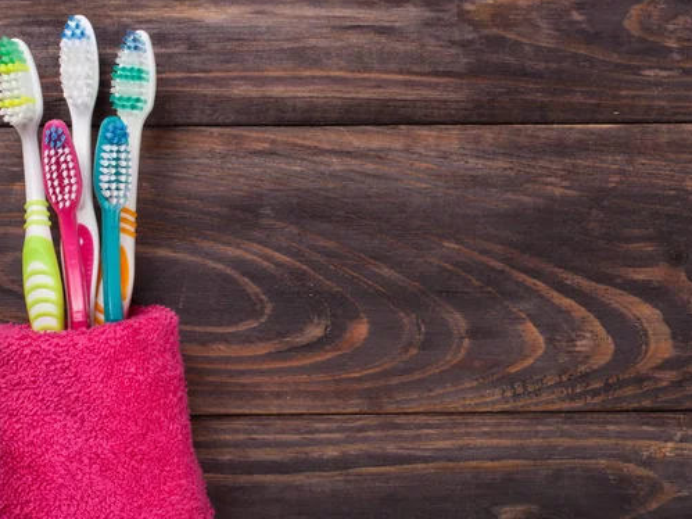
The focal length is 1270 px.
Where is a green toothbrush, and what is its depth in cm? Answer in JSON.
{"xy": [36, 224], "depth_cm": 42.8}
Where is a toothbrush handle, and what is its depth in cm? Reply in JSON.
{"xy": [86, 203], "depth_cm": 43.3}
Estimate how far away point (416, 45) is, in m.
0.45
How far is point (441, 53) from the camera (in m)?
0.45
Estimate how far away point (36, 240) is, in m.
0.43
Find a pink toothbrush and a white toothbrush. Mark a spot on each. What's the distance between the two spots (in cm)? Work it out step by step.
Pink toothbrush: at (64, 208), depth ≈ 42.6 cm
White toothbrush: at (82, 135), depth ≈ 43.8 cm
Difference across the image ≈ 2.6 cm
Depth difference = 43.8 - 42.6 = 1.2 cm
Total distance = √(difference across the image² + depth difference²) = √(2.6² + 1.2²) = 2.9 cm
